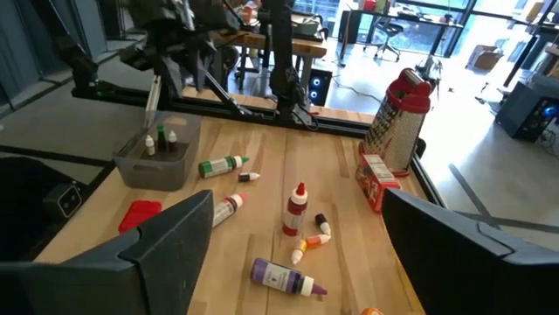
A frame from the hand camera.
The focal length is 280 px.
Looking at this photo, what's the depth of point (532, 96), in metres? Leave out the unit.
2.7
How much distance separates the camera from point (14, 118), in metres? Leave out the unit.
2.2
How far apart, point to point, are point (386, 299) and point (373, 72), in metres? Leave out the unit.
4.1
Tell me if point (386, 299) is nearer to the camera than 0.88 meters.
yes
Which one is more distant from the lens: point (131, 220) or point (260, 80)?
point (260, 80)
Which is farther out, point (182, 43) or point (373, 72)?
point (373, 72)
